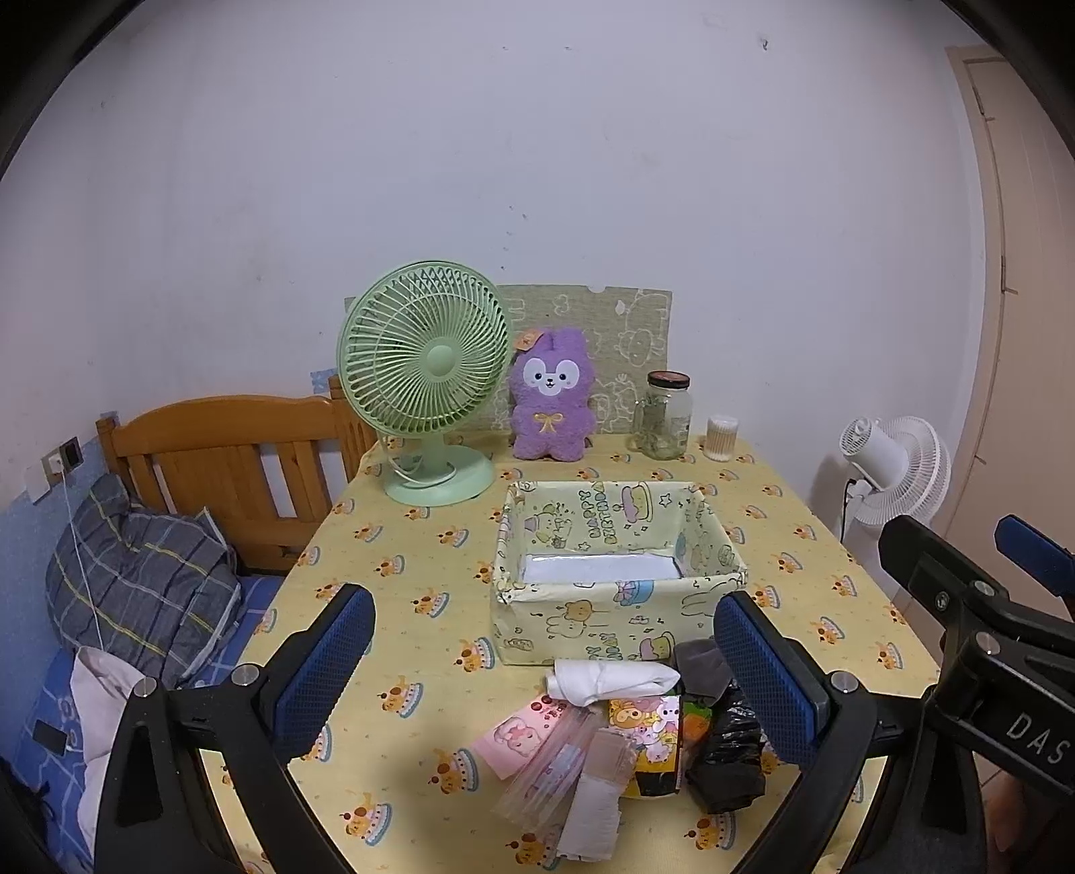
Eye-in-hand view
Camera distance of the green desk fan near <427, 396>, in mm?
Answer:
~456 mm.
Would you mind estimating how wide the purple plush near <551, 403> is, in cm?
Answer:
~13 cm.
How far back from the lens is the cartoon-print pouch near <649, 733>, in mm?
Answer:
~229 mm.
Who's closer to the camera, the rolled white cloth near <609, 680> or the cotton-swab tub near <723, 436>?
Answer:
The rolled white cloth.
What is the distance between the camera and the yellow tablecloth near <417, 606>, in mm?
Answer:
~389 mm.
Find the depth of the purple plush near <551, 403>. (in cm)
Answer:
~66 cm.
